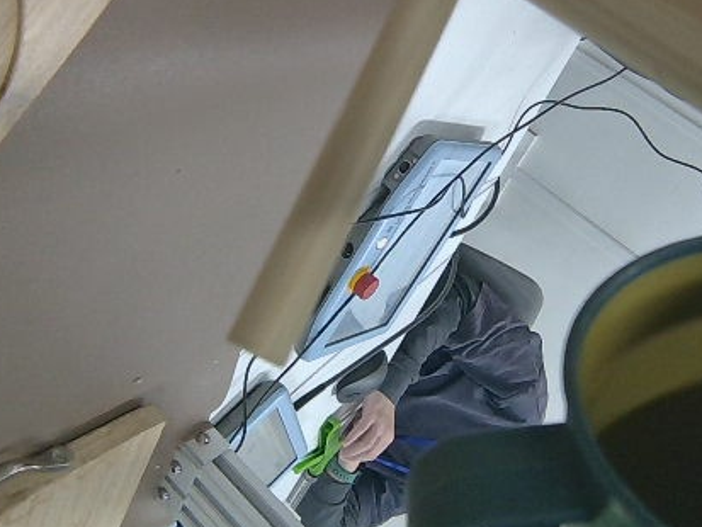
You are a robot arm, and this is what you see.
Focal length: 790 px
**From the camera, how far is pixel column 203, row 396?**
Approx. 535 millimeters.

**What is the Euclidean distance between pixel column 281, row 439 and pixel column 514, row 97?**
Approx. 532 millimeters.

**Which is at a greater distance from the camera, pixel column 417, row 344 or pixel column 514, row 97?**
Pixel column 417, row 344.

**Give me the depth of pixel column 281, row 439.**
Approx. 1048 millimeters.

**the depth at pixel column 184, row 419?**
Approx. 537 millimeters.

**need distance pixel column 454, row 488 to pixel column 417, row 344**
Approx. 1269 millimeters.

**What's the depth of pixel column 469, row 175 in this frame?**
Approx. 940 millimeters.

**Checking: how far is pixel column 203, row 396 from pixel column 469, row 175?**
Approx. 509 millimeters.

